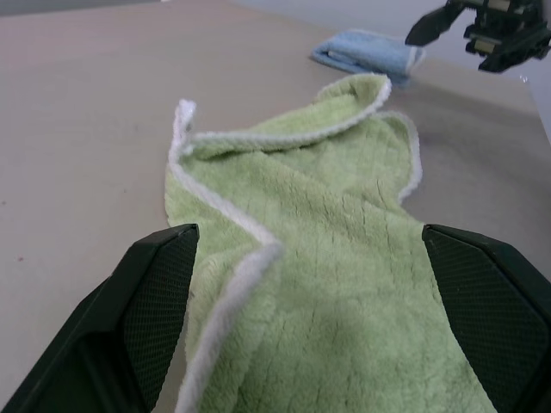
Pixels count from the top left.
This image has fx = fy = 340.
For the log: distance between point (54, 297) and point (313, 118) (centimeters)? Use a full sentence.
Taking depth into account, point (54, 297) and point (313, 118) are 22.2 centimetres apart.

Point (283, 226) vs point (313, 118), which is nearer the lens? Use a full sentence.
Between point (283, 226) and point (313, 118), the lens is nearest to point (283, 226).

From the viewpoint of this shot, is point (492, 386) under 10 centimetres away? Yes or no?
Yes.

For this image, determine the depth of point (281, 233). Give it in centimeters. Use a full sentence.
Along the camera's viewing axis, point (281, 233) is 18.9 centimetres out.

